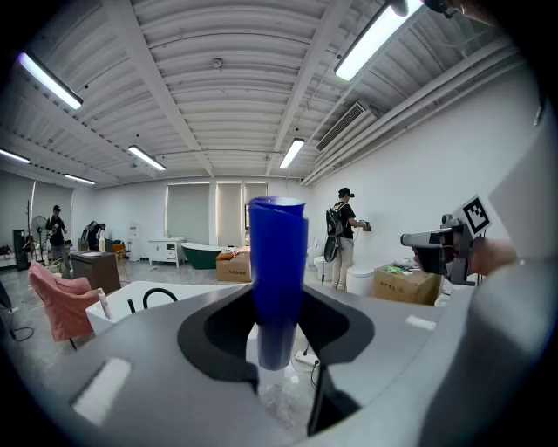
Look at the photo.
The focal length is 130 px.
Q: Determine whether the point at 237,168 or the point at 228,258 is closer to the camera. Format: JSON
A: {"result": "point at 228,258"}
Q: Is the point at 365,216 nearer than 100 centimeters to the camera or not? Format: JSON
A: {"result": false}
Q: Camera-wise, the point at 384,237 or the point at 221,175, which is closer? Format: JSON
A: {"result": "point at 384,237"}
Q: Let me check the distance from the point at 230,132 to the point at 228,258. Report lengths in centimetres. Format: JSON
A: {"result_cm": 252}
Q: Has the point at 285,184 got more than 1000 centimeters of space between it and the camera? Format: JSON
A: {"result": false}
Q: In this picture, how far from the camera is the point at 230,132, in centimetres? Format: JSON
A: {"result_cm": 214}
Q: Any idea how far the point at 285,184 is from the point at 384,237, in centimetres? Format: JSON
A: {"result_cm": 340}
